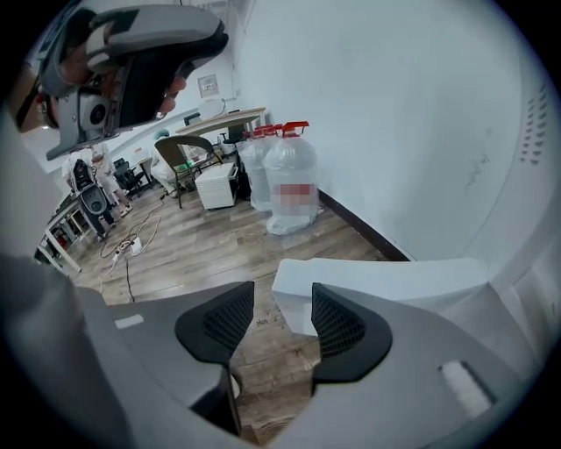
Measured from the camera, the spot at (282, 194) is 63.1 centimetres away.
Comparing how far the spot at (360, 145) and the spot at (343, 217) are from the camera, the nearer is the spot at (360, 145).
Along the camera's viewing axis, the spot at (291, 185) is 59.6 centimetres out.
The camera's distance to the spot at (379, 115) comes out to 33.2 centimetres.
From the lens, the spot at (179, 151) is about 79.0 centimetres away.
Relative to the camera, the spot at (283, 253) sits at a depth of 60.4 centimetres.
